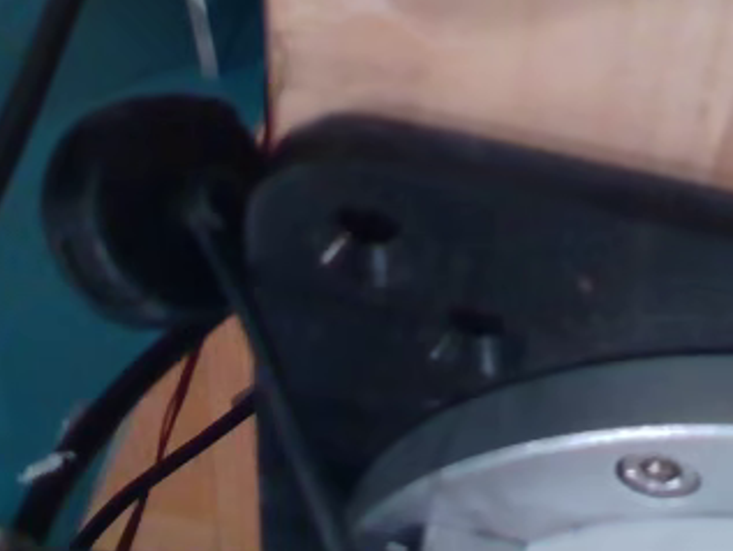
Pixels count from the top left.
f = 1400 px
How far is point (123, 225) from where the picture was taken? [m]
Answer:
0.149 metres
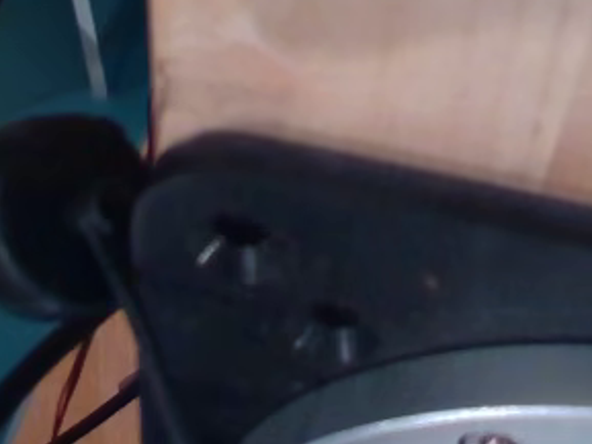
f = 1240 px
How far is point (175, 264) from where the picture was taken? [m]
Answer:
0.151 metres
